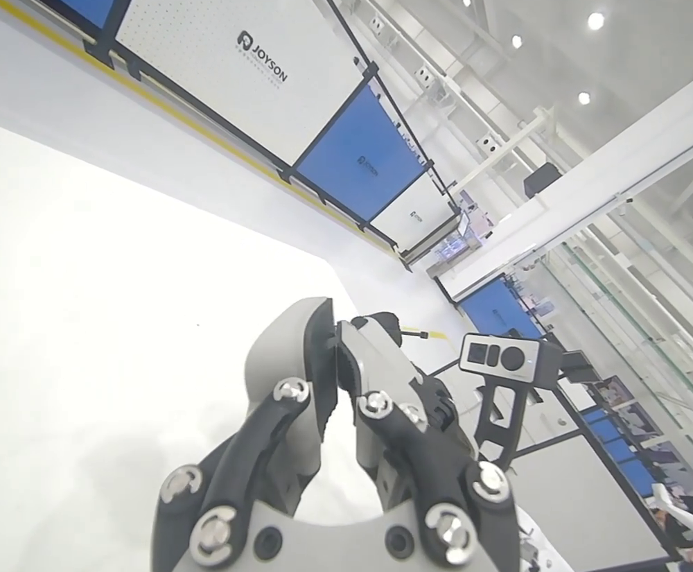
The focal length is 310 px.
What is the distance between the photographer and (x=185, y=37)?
4.643 feet

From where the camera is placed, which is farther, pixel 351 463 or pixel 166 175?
pixel 166 175

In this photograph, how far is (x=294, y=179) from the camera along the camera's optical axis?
6.746 feet

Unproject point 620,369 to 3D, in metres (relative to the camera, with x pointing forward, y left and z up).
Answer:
(3.550, -3.040, -0.955)

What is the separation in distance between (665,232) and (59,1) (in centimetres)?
491.0

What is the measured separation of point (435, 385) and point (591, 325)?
443.6cm

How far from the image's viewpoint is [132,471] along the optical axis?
0.686ft

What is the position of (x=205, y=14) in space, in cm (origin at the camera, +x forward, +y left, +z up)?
(138.4, 61.7, 116.3)

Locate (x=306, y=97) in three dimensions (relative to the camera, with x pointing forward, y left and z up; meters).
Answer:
(1.738, 0.226, 1.013)

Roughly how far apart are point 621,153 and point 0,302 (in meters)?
3.28

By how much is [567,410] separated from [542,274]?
343.5 cm

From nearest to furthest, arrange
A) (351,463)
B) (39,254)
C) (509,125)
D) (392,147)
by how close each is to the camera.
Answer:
(39,254)
(351,463)
(392,147)
(509,125)

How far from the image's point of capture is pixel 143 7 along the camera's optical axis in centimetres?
131.3

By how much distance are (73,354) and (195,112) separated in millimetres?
1837

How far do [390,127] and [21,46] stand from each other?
1.70 m

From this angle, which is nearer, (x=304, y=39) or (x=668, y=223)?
(x=304, y=39)

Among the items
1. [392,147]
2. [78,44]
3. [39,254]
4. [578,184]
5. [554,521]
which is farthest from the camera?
[578,184]

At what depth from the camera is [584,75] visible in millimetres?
3405

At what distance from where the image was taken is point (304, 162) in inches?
78.51

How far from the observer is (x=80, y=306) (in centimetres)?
24.7

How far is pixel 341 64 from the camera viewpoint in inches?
66.04

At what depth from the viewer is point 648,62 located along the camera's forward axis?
293.7 centimetres

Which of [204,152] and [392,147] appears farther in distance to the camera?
[392,147]
